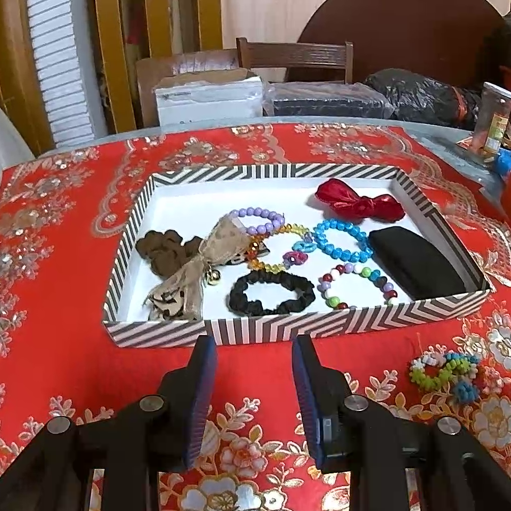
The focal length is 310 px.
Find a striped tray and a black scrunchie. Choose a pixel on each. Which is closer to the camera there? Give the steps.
Striped tray: pixel (330, 322), depth: about 22.1 cm
Black scrunchie: pixel (239, 304), depth: about 25.1 cm
Comparison: 22.1 < 25.1
Answer: striped tray
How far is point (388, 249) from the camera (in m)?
0.28
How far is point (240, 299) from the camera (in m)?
0.25
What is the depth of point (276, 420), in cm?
19.3
